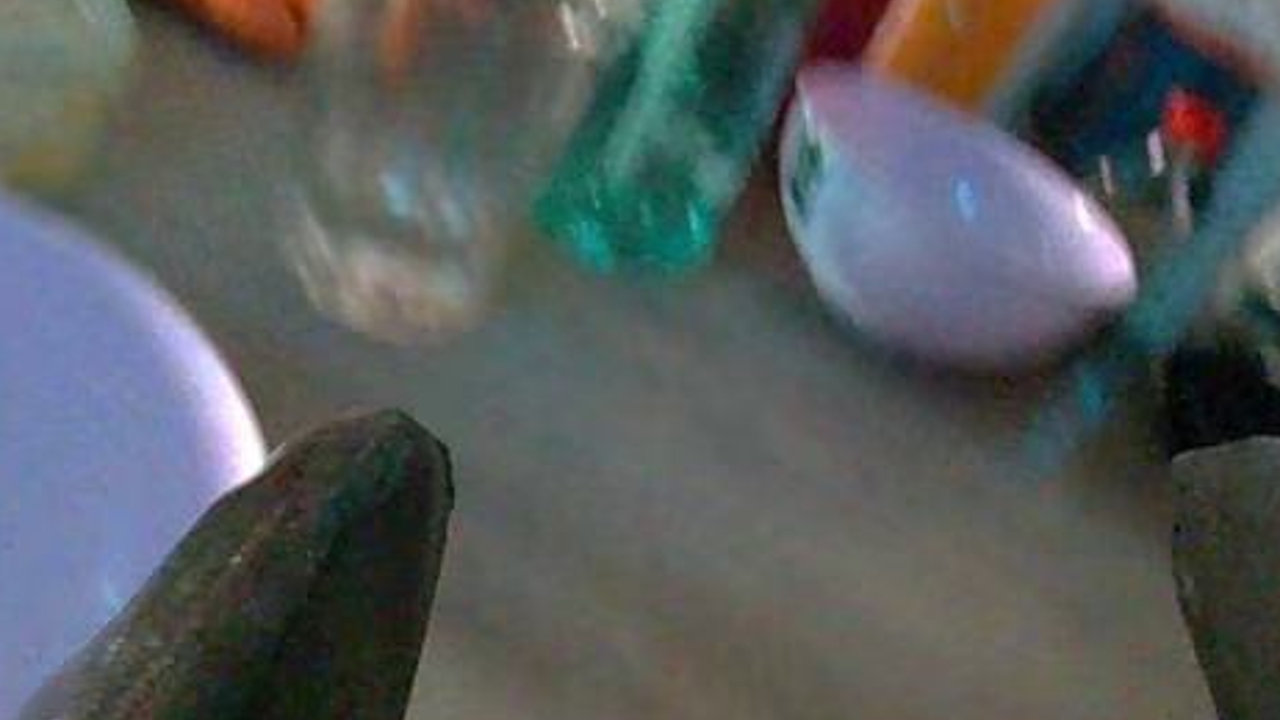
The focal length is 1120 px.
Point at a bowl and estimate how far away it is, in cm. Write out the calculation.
Location: (940, 234)
Edge pixels: (782, 166), (1112, 311)
Size in the image = √((1112 − 782)² + (311 − 166)²) = 360 px
True size ≈ 12.3 cm
Distance from the camera = focal length × true size ÷ size in the image = 1120 × 12.3 ÷ 360 = 38.3 cm
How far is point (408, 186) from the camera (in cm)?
26.6
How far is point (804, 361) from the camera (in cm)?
36.3
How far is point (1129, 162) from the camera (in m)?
0.439
